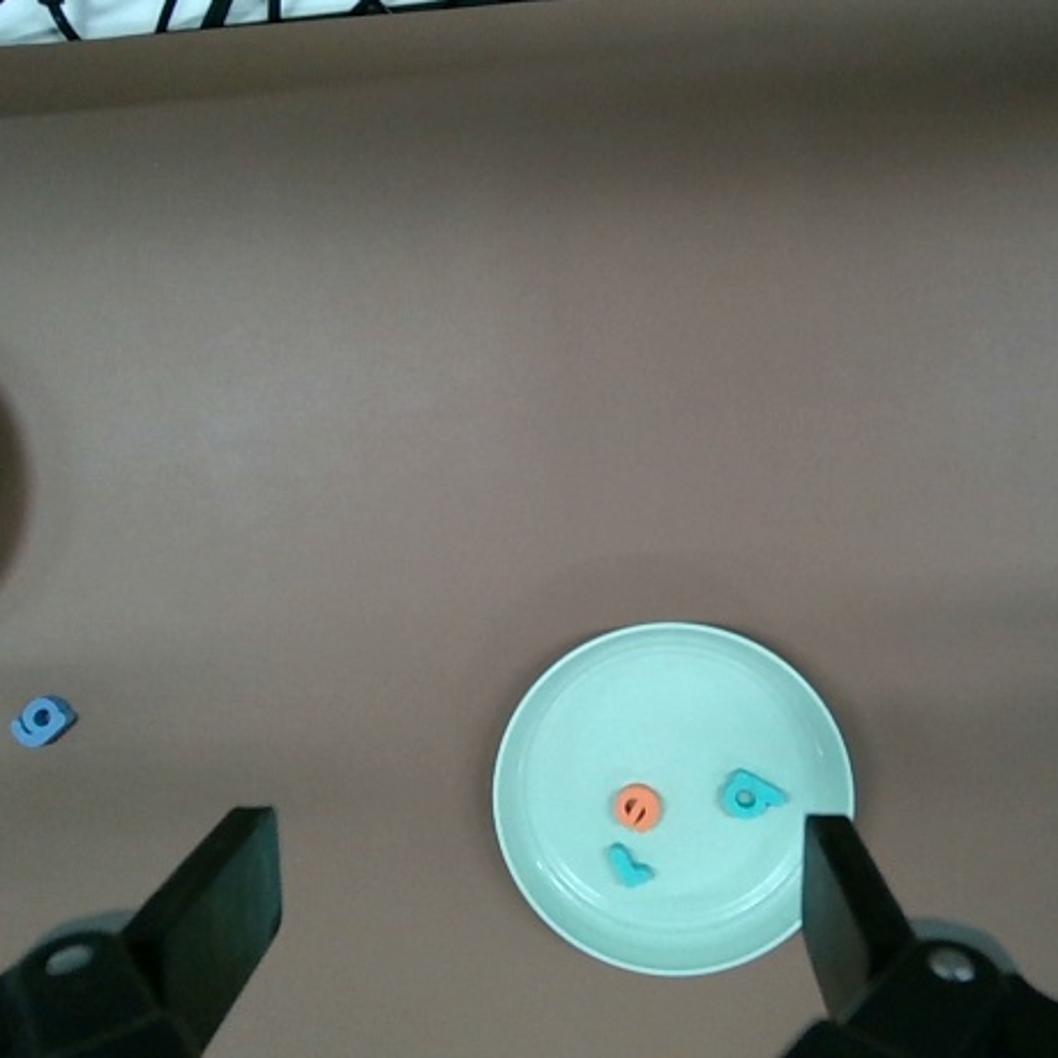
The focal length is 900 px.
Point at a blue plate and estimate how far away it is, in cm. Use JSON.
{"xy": [681, 711], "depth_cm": 50.6}
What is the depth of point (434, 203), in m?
0.509
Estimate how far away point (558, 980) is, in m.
0.523
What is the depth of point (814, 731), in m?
0.491
